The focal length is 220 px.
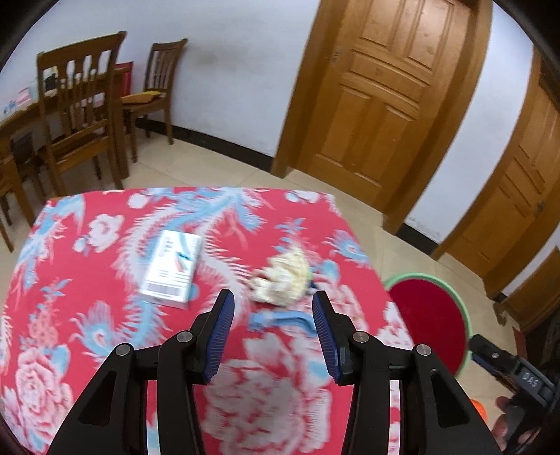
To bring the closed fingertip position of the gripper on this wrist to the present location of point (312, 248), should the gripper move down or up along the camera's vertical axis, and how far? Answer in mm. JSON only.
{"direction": "up", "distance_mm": 22}

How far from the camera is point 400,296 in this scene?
0.39 m

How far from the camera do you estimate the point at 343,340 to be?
7.7 cm

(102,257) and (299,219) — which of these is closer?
(102,257)

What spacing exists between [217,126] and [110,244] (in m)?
1.49

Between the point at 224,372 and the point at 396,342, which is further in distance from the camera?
the point at 396,342

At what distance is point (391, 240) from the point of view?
1304 millimetres

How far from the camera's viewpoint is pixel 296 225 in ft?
1.09

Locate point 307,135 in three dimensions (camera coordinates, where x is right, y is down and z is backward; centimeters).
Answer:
(23.6, -74.4, -141.6)

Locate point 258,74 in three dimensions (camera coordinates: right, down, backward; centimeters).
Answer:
(-10.2, -104.7, -107.6)

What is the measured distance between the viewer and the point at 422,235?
1.25 m

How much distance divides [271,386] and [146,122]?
2176 mm

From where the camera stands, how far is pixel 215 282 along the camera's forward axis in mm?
233

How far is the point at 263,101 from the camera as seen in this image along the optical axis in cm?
119.3

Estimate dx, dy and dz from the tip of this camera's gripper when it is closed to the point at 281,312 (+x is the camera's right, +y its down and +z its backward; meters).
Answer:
(0.006, 0.038, -0.079)

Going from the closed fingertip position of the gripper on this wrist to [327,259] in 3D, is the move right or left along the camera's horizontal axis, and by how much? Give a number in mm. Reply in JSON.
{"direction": "right", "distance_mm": 73}

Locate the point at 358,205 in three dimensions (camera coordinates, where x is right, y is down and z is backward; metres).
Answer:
(0.605, -0.245, -1.481)

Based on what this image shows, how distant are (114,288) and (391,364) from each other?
0.845ft

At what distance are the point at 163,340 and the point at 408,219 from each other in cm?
148.6

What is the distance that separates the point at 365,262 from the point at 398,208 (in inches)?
46.08

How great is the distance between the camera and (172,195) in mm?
315

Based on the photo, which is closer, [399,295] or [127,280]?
[127,280]

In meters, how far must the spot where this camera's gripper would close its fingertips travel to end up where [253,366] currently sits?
0.10

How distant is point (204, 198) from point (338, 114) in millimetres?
1307

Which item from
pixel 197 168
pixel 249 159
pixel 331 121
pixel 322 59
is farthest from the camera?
pixel 249 159

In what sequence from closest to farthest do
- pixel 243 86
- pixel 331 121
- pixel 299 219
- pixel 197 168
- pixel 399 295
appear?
pixel 299 219 < pixel 399 295 < pixel 243 86 < pixel 331 121 < pixel 197 168

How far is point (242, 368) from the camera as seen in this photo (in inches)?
6.90
